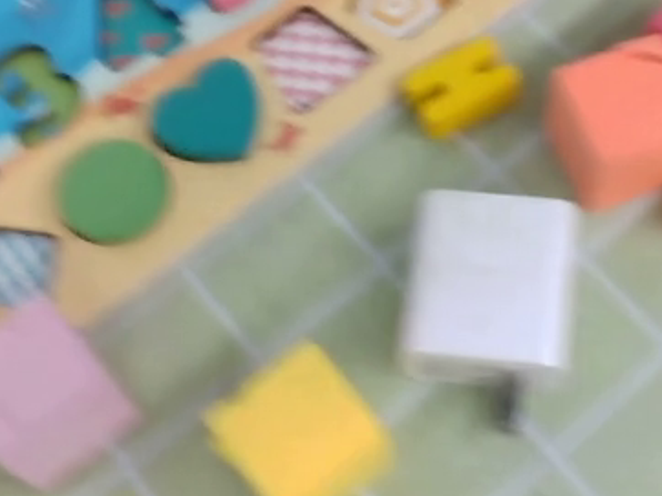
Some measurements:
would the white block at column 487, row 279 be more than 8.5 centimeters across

No

